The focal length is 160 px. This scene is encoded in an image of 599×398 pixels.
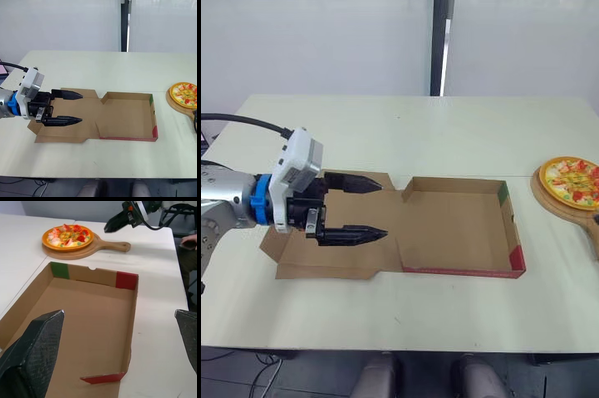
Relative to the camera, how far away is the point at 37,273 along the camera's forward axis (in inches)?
16.82

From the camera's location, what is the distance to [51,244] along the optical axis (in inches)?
19.02

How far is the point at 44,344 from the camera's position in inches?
2.84

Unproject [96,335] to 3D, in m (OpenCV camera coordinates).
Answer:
(-0.004, 0.066, 0.296)

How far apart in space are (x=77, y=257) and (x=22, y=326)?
24.6 cm

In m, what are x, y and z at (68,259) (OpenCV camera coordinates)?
(-0.086, -0.113, 0.471)

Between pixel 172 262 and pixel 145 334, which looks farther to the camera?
pixel 172 262

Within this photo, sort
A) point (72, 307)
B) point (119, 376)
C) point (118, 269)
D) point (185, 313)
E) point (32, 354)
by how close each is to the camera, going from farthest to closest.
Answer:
point (118, 269) > point (72, 307) > point (119, 376) > point (185, 313) > point (32, 354)

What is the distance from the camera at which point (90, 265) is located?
453mm

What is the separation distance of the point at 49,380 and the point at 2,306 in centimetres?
32.6

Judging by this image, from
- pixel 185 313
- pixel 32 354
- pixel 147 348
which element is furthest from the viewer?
pixel 147 348

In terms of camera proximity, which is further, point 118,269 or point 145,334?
point 118,269

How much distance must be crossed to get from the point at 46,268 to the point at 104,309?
164 millimetres

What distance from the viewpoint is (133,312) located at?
0.973 ft

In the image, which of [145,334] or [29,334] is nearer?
[29,334]

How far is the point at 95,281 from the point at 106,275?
0.112ft

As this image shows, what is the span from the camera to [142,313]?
334mm

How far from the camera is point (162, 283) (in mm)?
398

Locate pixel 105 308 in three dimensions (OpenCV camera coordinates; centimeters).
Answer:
(1.5, 1.9, 34.1)

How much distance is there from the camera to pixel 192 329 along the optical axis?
82mm

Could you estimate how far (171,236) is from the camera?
56.8 cm

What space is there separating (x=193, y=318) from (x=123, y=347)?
0.702 feet

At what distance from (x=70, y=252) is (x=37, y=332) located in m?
0.444
